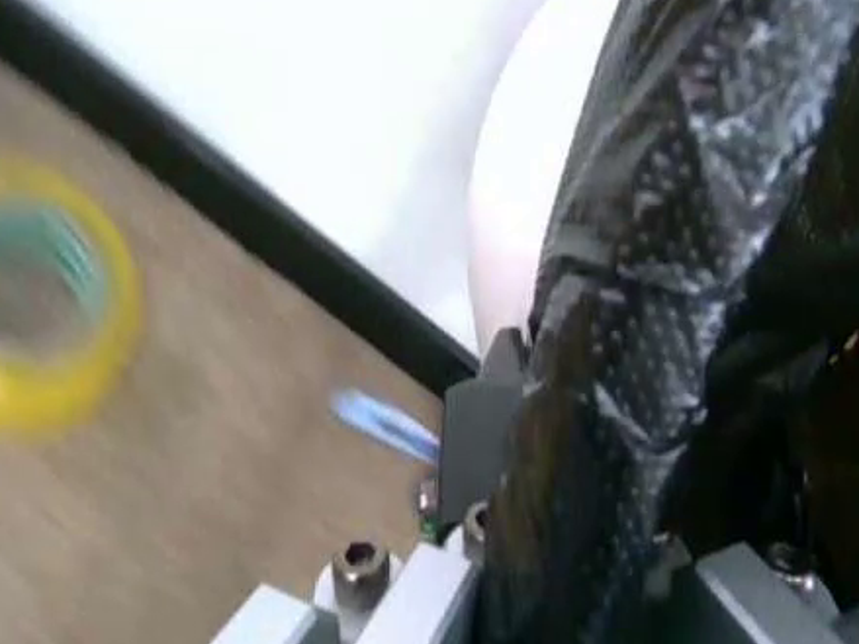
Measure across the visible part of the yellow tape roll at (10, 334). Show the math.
Physical size ~ 16.2 cm
Edge pixels: (10, 159), (10, 429)
Size in pixels = 429 - 159 = 270 px
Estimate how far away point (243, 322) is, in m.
0.50
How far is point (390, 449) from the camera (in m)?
0.54
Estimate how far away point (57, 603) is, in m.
0.36
